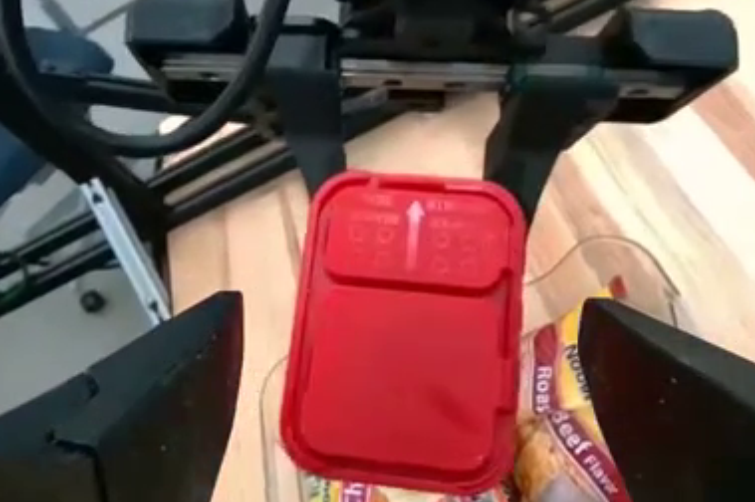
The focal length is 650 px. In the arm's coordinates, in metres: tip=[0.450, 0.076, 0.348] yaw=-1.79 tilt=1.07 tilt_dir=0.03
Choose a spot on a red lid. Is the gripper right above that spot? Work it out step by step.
Red lid: pixel (405, 329)
Spot straight below the gripper: (462, 379)
Offset right in the image ≈ -0.009 m
Offset up in the image ≈ 0.010 m
Image right, in the arm's axes = (cos(yaw), sin(yaw)) = (cos(-1.79), sin(-1.79)) = (-0.217, -0.976)
Image up, in the arm's axes = (-sin(yaw), cos(yaw)) = (0.976, -0.217)
Move = offset right · image right + offset up · image up = -0.009 · (-0.217, -0.976) + 0.010 · (0.976, -0.217) = (0.012, 0.007) m
Target = tip + move = (0.450, 0.076) + (0.012, 0.007) = (0.462, 0.083) m
Length of the move = √(0.012² + 0.007²) = 0.014 m
Lined up (within 0.02 m)? 0.014 < 0.02, so yes
